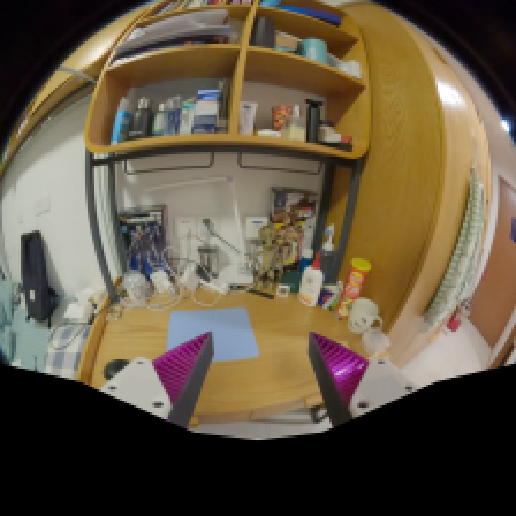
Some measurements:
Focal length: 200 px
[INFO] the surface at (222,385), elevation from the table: 0.000 metres.
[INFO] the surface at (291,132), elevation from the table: 0.569 metres.
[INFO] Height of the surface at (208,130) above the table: 0.561 metres.
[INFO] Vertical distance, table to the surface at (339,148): 0.552 metres.
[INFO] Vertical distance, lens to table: 0.490 metres.
